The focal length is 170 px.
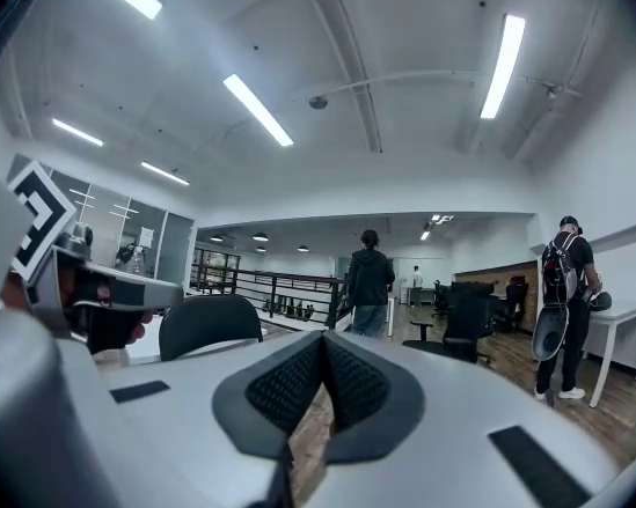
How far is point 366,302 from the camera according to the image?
1.834m

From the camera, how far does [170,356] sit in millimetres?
451

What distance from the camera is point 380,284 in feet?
6.021

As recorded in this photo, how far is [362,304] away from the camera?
1870 mm

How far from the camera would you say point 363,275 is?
186.1cm

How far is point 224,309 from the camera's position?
666 millimetres

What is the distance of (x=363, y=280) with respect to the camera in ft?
6.094

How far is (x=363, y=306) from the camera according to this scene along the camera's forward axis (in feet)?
6.125

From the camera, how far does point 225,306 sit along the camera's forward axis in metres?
0.677

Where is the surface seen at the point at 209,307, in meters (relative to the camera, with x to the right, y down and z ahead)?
(-0.429, 0.213, 0.613)
